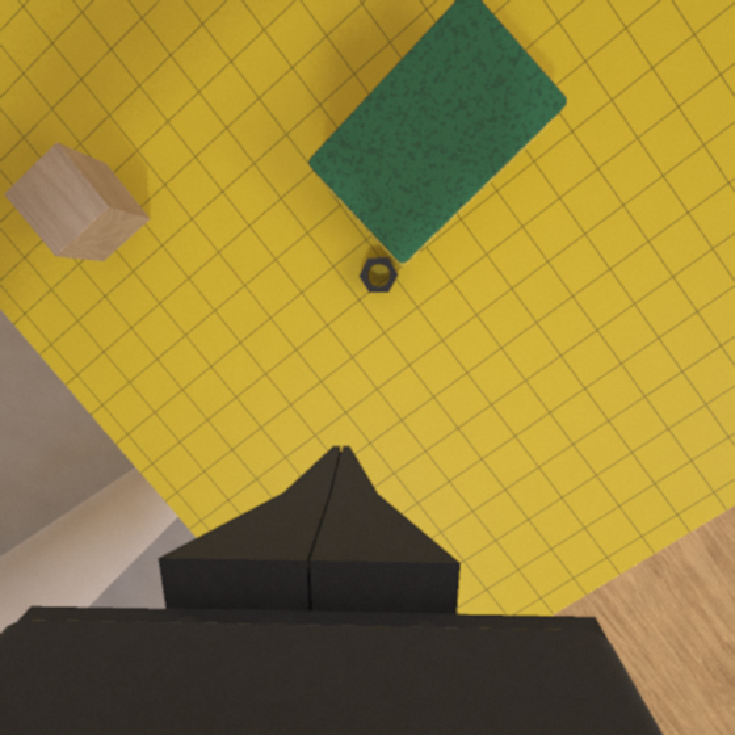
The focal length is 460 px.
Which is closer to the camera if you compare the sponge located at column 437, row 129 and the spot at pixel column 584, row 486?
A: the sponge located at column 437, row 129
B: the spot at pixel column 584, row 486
A
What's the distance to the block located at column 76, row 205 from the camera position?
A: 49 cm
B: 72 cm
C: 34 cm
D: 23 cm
D
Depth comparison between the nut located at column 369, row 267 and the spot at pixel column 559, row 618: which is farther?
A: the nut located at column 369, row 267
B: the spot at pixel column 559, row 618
A
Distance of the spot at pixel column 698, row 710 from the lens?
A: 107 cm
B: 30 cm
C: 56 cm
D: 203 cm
A
